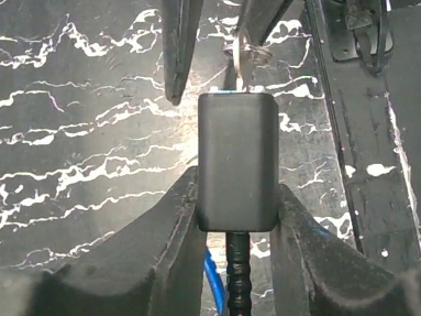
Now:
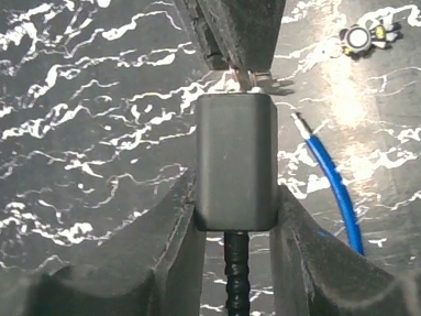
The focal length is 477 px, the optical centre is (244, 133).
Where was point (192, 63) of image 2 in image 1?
[73, 146]
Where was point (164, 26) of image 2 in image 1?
[45, 107]
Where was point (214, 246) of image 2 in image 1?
out of view
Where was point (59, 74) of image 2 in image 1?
out of view
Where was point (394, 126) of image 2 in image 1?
hidden
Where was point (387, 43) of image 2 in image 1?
hidden
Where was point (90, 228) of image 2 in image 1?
out of view
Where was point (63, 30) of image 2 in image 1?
out of view
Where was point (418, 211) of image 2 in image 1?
hidden
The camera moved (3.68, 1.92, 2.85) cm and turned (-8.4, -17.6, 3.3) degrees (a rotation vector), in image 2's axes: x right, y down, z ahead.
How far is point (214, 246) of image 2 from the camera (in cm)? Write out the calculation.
Same point in image 1: out of view, so can't triangulate
Depth ≈ 56.0 cm
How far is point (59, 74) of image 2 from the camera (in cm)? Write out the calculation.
Same point in image 1: out of view, so can't triangulate
Depth ≈ 65.7 cm
